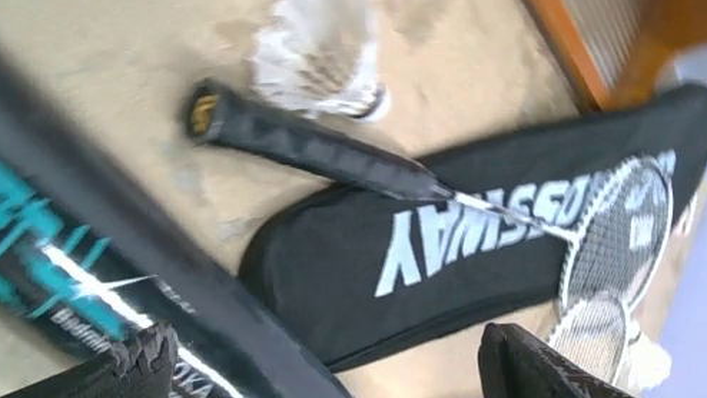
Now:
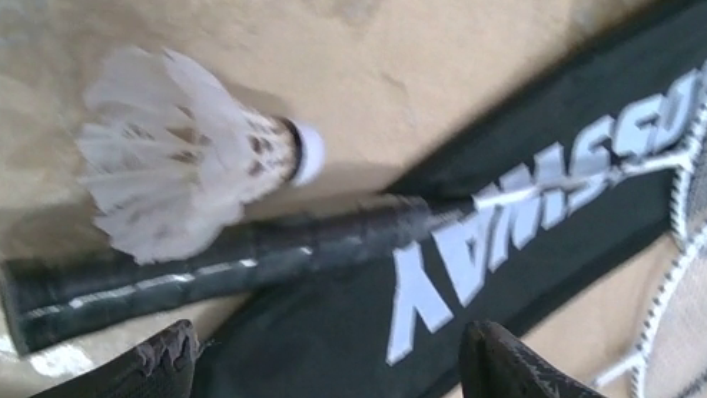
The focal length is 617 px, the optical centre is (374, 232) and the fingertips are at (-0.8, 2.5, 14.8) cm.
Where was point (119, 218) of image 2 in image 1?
[267, 90]
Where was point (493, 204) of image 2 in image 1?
[463, 203]
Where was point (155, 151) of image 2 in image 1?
[294, 62]
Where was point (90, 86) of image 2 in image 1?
[278, 2]
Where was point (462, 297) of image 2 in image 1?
[429, 272]
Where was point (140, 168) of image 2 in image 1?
[283, 68]
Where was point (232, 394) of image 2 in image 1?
[286, 255]
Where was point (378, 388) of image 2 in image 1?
[367, 310]
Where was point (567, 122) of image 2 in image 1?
[510, 175]
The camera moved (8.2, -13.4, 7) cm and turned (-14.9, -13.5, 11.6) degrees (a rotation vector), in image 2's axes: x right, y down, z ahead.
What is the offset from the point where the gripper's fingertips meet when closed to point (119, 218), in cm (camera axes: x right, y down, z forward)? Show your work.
Same point in image 1: (267, 90)
Lens distortion: small
With the camera's turn undone = (267, 90) rotated by (14.9, 13.5, -11.6) degrees = (365, -77)
Parallax in y = -77 - 218 = -295 px
Pixels from centre = -77 - 232 = -309 px
Depth = (focal length * move down - pixels from centre * move ahead) / parallax = (617 * (-13.4) - (-309) * 7) / (-295) = (-8267.8 - (-2163)) / (-295) = -6104.8 / (-295) = 20.7 cm
Right of the camera = (x - centre x) * depth / focal length = (119 - 374) * 20.7 / 617 = -8.6 cm
Down from the camera = (y - centre y) * depth / focal length = (218 - 232) * 20.7 / 617 = -0.5 cm
Offset = (right, down, depth) - fingertips = (-8.6, -0.5, 20.7) - (-0.8, 2.5, 14.8) = (-7.8, -3.0, 5.9) cm
Would the fingertips close on that exact spot? no
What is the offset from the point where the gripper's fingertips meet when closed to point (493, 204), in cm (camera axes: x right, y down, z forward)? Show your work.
Same point in image 1: (463, 203)
Lens distortion: small
With the camera's turn undone = (463, 203) rotated by (14.9, 13.5, -11.6) degrees = (602, -7)
Parallax in y = -7 - 204 = -211 px
Pixels from centre = -7 - 232 = -239 px
Depth = (focal length * move down - pixels from centre * move ahead) / parallax = (617 * (-13.4) - (-239) * 7) / (-211) = (-8267.8 - (-1673)) / (-211) = -6594.8 / (-211) = 31.3 cm
Right of the camera = (x - centre x) * depth / focal length = (493 - 374) * 31.3 / 617 = 6.0 cm
Down from the camera = (y - centre y) * depth / focal length = (204 - 232) * 31.3 / 617 = -1.4 cm
Offset = (right, down, depth) - fingertips = (6.0, -1.4, 31.3) - (-0.8, 2.5, 14.8) = (6.8, -3.9, 16.5) cm
Would the fingertips close on that exact spot? no
